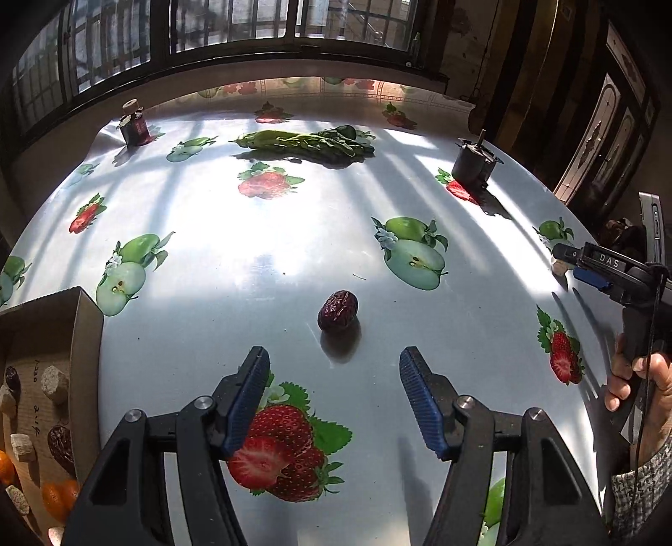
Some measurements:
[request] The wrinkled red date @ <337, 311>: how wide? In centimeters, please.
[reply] approximately 2.2 cm
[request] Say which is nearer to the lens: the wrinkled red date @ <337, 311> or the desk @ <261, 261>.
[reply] the wrinkled red date
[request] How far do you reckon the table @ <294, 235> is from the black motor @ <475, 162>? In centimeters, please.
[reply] approximately 27.4 cm
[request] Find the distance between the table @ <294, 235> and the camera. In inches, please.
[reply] approximately 8.6 in
